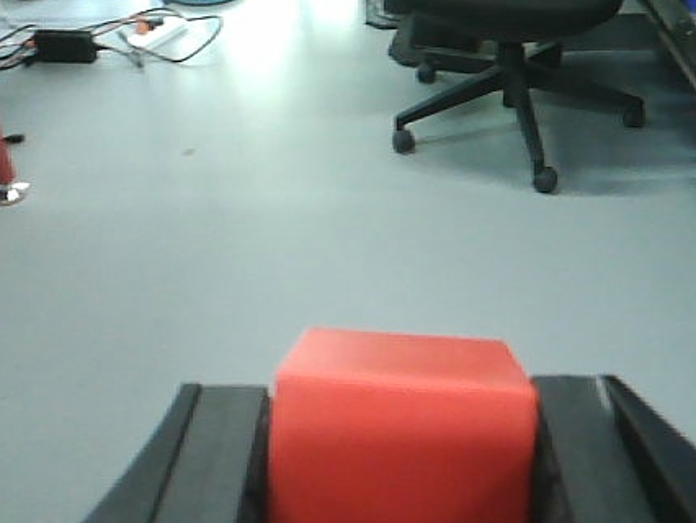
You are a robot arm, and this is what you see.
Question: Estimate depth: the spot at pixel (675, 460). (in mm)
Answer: Roughly 86 mm from the viewpoint.

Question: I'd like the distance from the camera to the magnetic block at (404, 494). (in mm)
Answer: Estimated at 101 mm.

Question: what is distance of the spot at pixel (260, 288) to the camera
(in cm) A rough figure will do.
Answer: 161 cm or so.

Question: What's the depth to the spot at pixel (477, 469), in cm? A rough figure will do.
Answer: Roughly 10 cm.

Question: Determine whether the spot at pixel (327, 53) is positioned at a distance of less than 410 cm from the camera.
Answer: yes

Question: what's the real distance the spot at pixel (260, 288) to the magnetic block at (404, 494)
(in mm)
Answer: They're about 1516 mm apart.

